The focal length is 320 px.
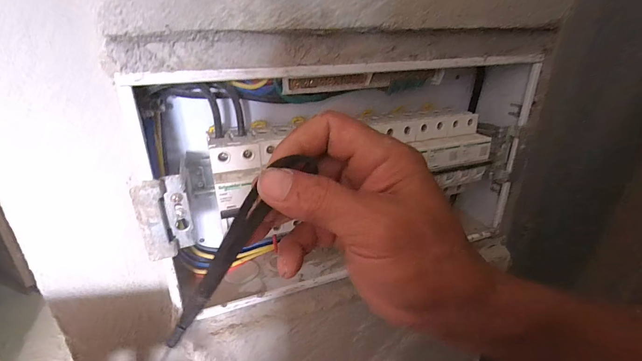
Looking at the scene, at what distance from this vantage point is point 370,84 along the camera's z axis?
259 mm

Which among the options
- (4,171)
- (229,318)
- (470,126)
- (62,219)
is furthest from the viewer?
(470,126)

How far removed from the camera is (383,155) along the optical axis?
0.548 ft

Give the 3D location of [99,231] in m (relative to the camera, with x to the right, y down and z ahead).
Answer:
(-0.164, 0.038, 0.236)

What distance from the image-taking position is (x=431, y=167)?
0.955 ft

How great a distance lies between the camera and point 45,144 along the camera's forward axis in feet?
0.66

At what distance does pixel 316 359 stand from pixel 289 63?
27.4cm

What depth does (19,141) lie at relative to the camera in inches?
7.69

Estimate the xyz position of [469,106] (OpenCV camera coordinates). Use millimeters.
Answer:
(172, -86, 372)

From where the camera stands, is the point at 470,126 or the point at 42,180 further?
the point at 470,126

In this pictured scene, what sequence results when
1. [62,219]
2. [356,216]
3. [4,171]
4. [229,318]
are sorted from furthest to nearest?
[229,318] → [62,219] → [4,171] → [356,216]

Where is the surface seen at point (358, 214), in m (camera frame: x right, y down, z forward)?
(0.017, 0.015, 0.146)

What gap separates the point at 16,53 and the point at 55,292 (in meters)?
0.17

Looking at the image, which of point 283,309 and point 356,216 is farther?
point 283,309

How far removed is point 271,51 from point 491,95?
257 millimetres

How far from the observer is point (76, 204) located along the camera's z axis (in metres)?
0.23

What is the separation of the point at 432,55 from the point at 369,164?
13.2cm

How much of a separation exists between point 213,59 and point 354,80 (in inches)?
4.15

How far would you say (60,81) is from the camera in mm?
191

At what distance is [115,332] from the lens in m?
0.27

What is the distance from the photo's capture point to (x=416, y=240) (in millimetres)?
144

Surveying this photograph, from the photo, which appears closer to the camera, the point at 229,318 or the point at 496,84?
the point at 229,318

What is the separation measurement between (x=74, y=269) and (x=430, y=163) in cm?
29.6
